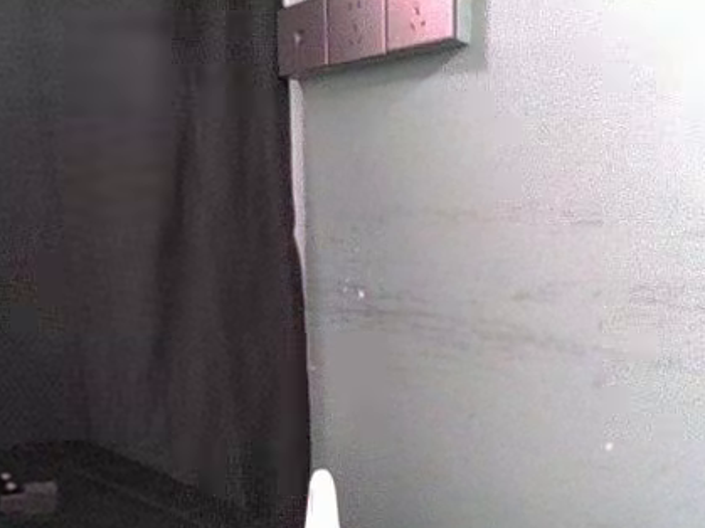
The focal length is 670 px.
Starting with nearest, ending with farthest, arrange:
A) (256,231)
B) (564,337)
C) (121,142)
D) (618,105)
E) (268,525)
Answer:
(268,525), (618,105), (564,337), (121,142), (256,231)

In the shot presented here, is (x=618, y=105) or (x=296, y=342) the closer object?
(x=618, y=105)

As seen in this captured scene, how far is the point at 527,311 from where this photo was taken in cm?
77.4

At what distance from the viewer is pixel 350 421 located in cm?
93.7

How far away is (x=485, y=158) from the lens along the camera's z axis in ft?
2.589

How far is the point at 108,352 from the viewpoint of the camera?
0.859 meters

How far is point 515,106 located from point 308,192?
0.314 meters

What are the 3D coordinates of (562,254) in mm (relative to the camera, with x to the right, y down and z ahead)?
(224, -9, 745)

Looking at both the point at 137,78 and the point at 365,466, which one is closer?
the point at 137,78

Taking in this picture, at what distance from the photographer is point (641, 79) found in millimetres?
689

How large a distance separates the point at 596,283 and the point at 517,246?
94mm

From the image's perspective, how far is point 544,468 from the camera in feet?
2.540

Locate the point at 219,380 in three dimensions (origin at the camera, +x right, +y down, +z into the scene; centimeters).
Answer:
(-19.1, 16.8, 93.1)

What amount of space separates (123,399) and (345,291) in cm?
34.2

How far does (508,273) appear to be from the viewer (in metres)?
0.782

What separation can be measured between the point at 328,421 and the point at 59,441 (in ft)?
1.240

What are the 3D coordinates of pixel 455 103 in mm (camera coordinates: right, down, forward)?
(118, -187, 807)

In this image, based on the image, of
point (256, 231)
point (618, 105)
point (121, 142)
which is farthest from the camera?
point (256, 231)

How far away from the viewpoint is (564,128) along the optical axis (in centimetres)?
73.5

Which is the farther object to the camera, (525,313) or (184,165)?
(184,165)

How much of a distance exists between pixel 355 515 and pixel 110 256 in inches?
19.93

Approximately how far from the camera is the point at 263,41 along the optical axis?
0.907m

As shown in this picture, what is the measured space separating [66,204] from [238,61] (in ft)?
0.982
